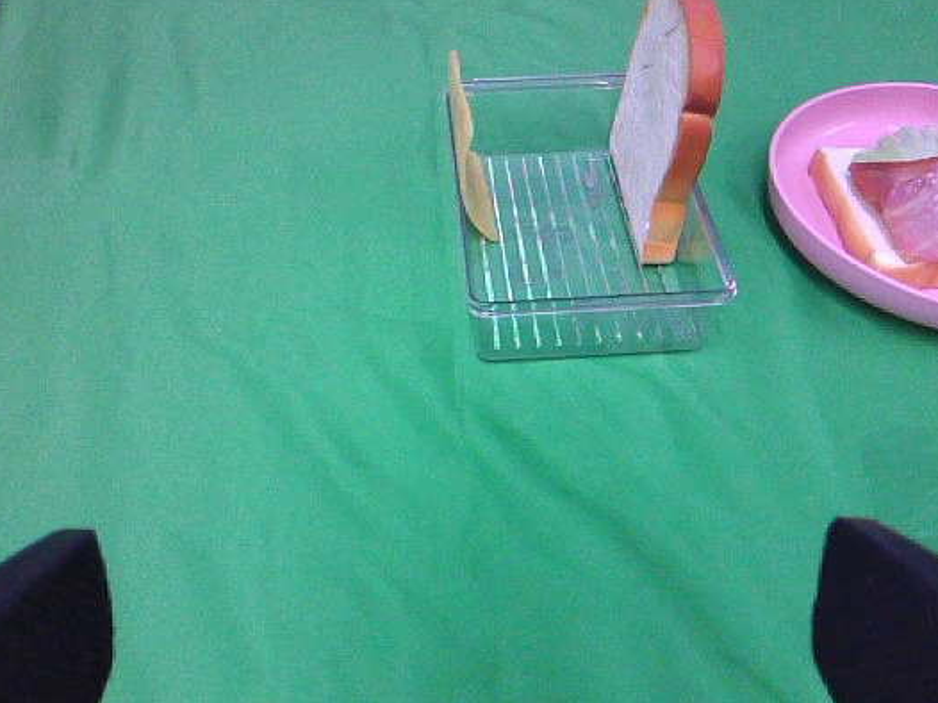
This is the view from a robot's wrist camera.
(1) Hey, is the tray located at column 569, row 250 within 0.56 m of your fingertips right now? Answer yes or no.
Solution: yes
